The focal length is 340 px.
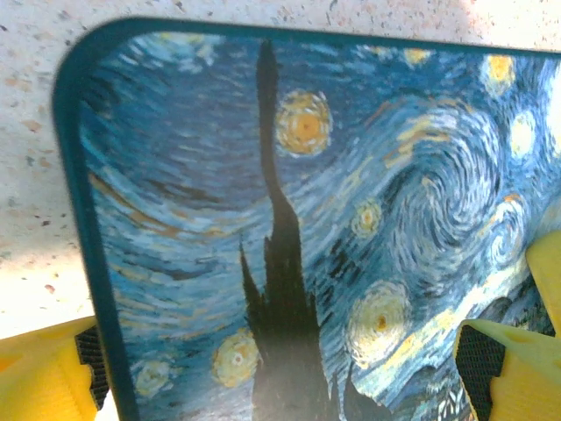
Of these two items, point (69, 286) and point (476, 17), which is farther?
point (476, 17)

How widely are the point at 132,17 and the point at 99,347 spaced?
0.103 metres

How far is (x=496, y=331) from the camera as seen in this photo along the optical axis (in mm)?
79

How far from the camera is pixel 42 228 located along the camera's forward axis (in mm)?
110

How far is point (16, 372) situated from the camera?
64 mm

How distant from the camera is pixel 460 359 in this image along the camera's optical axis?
91mm

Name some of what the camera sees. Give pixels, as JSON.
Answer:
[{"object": "lid", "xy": [394, 175]}]

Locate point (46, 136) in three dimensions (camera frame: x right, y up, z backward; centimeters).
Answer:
(-7.4, 2.3, -10.6)

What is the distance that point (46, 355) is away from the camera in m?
0.069

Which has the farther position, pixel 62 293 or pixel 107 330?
pixel 62 293

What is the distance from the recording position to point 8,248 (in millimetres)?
106

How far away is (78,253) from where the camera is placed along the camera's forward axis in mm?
117

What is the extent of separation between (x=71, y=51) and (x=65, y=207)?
0.050m

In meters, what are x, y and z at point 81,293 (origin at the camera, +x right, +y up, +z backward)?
(-0.070, -0.029, -0.119)

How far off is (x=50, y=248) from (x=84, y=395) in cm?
5.4

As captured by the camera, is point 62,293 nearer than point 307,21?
Yes

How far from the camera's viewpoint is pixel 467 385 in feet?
0.288

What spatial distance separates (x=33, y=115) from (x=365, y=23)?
14.5 cm
